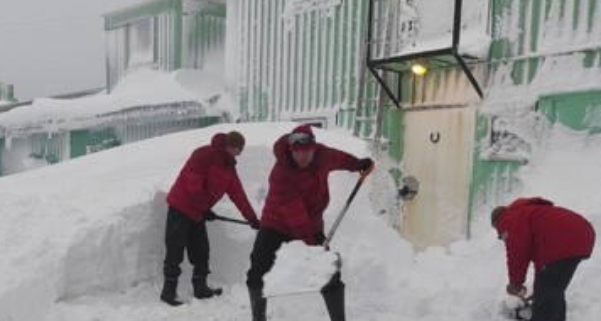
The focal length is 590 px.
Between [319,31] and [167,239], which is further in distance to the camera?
[319,31]

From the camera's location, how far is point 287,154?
4.12 meters

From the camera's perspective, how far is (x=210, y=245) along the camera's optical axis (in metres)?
5.83

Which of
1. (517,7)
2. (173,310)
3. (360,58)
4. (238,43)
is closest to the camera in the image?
(173,310)

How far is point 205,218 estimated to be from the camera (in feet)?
17.5

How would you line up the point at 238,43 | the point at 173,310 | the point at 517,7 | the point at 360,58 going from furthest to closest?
the point at 238,43, the point at 360,58, the point at 517,7, the point at 173,310

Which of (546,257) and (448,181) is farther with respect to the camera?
(448,181)

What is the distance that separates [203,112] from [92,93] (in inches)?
357

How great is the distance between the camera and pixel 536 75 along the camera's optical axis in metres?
6.36

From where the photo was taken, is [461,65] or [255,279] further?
[461,65]

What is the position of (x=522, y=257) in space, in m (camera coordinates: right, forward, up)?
(1.40, 3.92, -0.61)

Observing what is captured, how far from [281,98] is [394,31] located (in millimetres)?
2684

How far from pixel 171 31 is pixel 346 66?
6.17 m

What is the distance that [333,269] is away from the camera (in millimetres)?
3919

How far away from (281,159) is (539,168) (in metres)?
3.26

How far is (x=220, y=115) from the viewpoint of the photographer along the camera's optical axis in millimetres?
11279

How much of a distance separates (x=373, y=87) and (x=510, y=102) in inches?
84.4

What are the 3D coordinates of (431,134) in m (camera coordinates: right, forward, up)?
(1.57, 7.37, 0.32)

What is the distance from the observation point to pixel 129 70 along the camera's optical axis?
14.9 meters

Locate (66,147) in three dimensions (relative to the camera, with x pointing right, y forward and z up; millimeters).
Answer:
(-5791, 14116, 314)

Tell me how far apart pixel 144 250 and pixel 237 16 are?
6460 millimetres

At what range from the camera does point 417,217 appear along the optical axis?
7.46 metres

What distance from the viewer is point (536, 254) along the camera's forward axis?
3.92m
